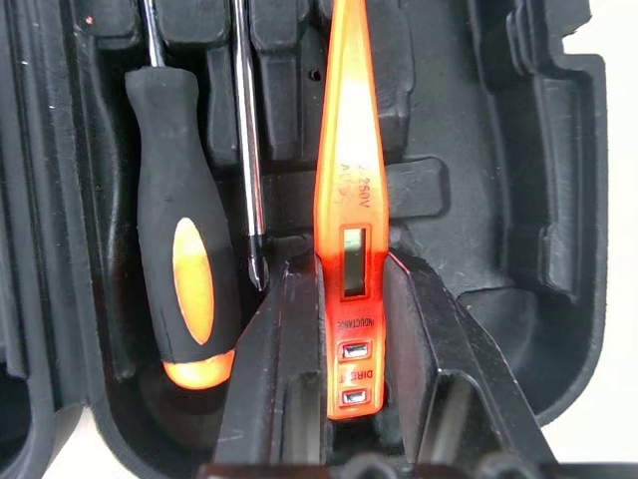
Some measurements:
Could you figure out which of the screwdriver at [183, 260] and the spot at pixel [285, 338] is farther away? The screwdriver at [183, 260]
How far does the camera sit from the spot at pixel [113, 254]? 9.5 cm
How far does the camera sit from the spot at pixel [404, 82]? 10.2 cm
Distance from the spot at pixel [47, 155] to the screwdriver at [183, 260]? 3.8 cm
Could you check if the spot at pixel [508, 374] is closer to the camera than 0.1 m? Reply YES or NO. YES
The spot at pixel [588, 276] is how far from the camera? 10.8 cm
